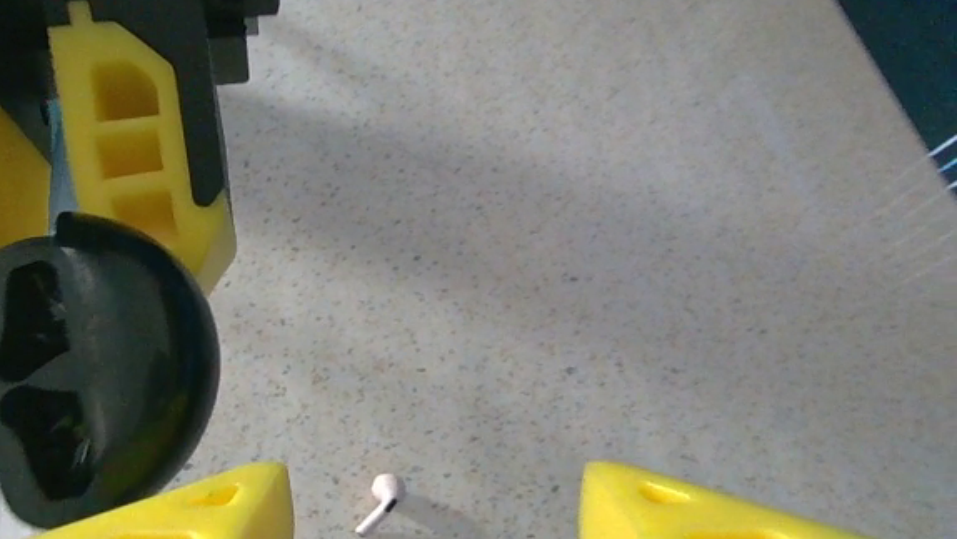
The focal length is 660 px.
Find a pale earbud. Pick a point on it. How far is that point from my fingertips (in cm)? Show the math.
Where the fingertips would meet: pixel (435, 494), depth ≈ 9.3 cm
Pale earbud: pixel (387, 488), depth ≈ 32.3 cm
Ahead = object depth - fingertip depth = 32.3 - 9.3 = 23.0 cm
Right of the fingertips ≈ -2.0 cm
Down from the fingertips ≈ 8.2 cm
Straight-line distance = √(ahead² + right² + down²) = √(23.0² + (-2.0)² + 8.2²) = 24.5 cm
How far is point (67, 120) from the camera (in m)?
0.111
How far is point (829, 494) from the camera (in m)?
0.396
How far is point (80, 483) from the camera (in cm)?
10.2
